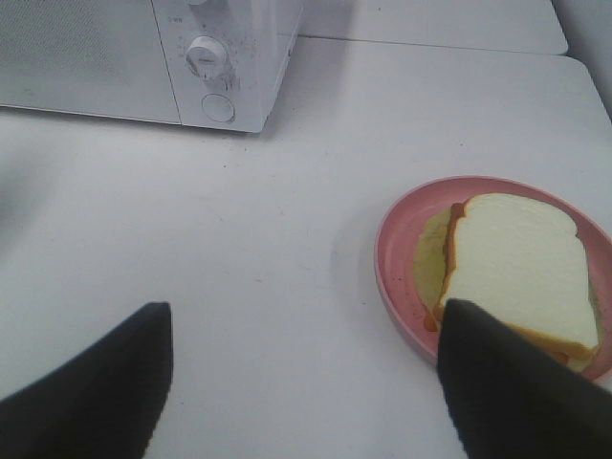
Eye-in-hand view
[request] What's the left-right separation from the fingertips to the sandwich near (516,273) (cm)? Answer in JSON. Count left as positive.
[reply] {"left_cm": -16.2}
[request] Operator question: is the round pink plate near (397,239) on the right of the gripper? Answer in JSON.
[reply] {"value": true}
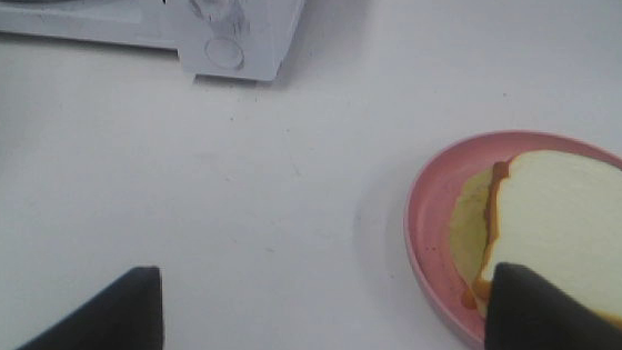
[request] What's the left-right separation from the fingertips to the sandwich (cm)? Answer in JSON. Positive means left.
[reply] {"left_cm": -16.1}
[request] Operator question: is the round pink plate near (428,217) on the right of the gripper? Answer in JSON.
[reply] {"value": true}
